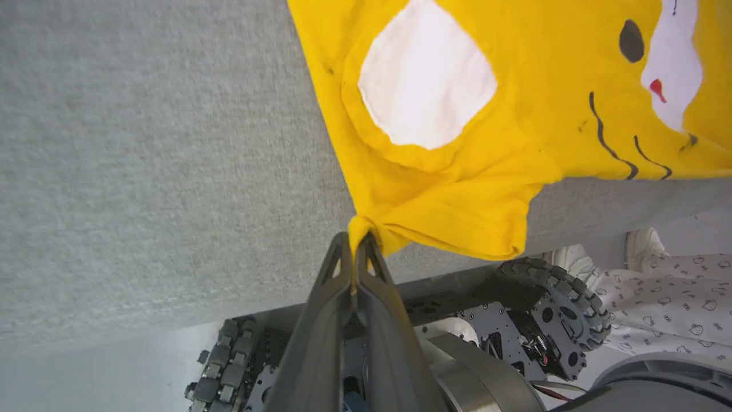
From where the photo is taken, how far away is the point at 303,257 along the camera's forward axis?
156 mm

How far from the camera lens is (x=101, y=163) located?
0.11 metres

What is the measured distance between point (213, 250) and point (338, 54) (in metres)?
0.11

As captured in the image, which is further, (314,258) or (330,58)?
(314,258)

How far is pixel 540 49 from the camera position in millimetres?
160

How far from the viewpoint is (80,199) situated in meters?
0.11

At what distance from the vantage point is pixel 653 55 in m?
0.20

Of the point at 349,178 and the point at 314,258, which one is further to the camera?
the point at 314,258

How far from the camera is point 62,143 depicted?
0.10 meters

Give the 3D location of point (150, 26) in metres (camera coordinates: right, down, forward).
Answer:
(-0.084, -0.068, 0.108)

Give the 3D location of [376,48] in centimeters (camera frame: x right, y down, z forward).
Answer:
(0.6, -6.9, 13.0)

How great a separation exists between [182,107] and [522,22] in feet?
0.58

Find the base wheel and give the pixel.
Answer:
[566, 297]

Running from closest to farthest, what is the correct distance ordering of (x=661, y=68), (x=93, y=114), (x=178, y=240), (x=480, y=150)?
(x=93, y=114)
(x=178, y=240)
(x=480, y=150)
(x=661, y=68)

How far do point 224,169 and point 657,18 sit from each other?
0.31m

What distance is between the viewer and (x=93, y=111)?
4.16 inches

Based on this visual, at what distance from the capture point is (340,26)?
12.5cm

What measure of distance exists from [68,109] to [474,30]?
18.2 cm
